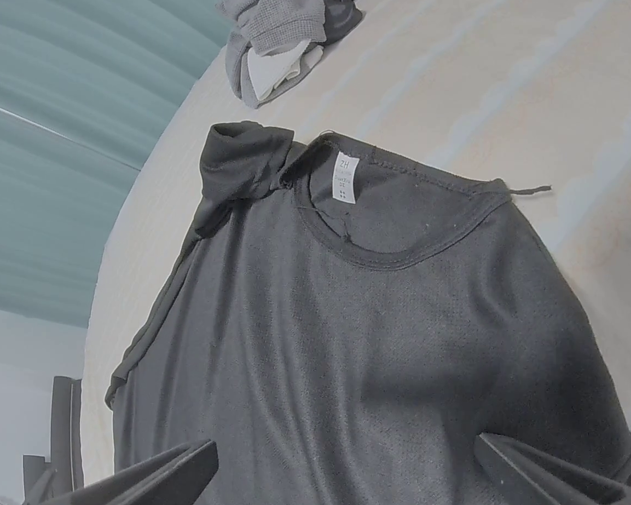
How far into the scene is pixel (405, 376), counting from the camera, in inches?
4.7 in
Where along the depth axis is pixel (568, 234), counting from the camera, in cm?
9.3 cm
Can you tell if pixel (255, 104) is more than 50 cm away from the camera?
No
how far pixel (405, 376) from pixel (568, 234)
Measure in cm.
9.6 cm
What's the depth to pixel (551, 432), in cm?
6.7 cm
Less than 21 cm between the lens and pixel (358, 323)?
Yes
